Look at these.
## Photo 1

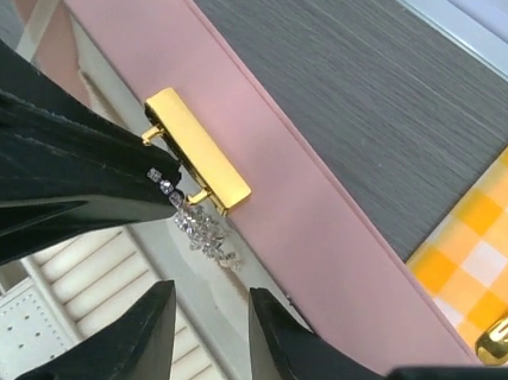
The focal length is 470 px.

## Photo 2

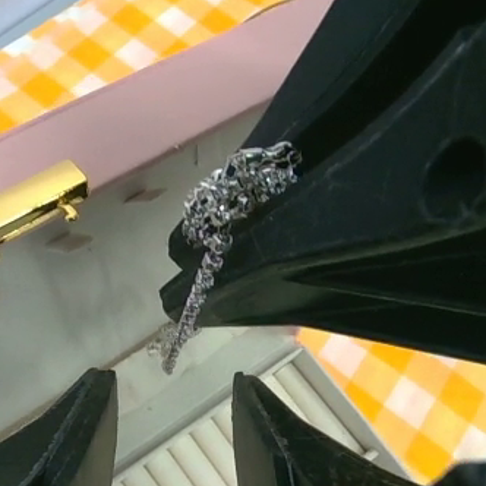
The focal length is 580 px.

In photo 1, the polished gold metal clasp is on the left.
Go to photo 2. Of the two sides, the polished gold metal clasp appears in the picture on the left.
